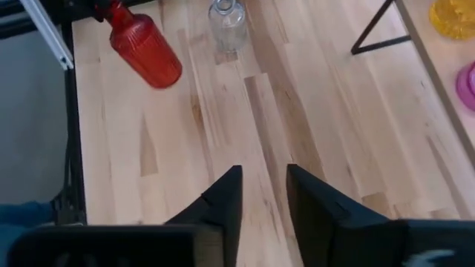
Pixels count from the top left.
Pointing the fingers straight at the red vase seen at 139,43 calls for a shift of 13.4 cm left and 5.6 cm up.
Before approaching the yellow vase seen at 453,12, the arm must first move 21.4 cm right and 8.7 cm up.
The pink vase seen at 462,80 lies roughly 27.9 cm from the fingertips.
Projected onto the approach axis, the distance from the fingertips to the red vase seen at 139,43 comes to 20.9 cm.
